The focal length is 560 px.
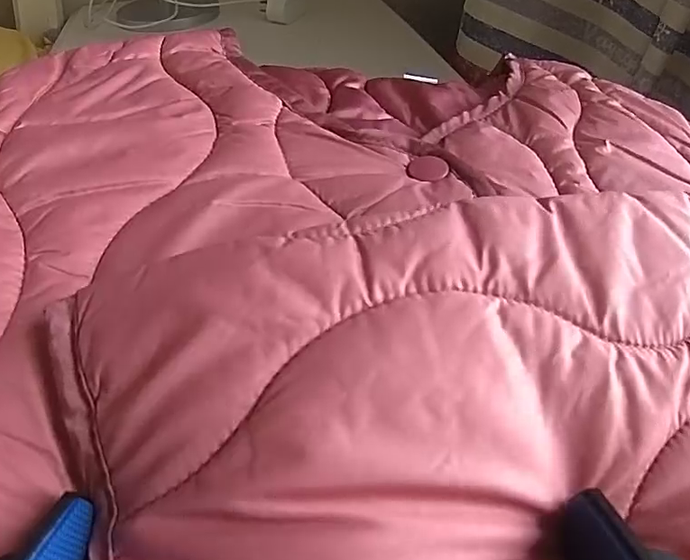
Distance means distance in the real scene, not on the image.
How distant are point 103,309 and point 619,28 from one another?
694 millimetres

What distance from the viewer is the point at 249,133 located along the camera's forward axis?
18.9 centimetres

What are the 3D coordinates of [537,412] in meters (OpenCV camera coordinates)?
(0.041, 0.028, 0.113)

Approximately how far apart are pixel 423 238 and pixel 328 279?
0.098 ft

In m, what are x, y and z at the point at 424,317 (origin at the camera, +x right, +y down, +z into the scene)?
(0.017, 0.008, 0.121)

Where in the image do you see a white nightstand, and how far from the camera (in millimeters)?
(334, 18), 764 millimeters

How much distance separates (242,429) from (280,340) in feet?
0.070

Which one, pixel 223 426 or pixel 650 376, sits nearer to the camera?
pixel 223 426

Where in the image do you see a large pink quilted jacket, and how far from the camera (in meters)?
(334, 291), 0.124 meters

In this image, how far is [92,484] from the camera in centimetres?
9.8

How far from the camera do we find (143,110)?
0.191 metres

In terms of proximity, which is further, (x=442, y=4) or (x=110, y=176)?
(x=442, y=4)

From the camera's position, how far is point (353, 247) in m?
0.137

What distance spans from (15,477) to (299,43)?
26.80 inches

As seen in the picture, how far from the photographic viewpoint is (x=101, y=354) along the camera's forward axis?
4.49 inches

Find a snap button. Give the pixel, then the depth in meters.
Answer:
[431, 167], 0.194 meters

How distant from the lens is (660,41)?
0.518 metres

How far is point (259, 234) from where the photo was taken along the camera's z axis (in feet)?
0.492

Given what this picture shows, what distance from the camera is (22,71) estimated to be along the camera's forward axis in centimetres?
20.9

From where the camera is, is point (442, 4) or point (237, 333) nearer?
point (237, 333)
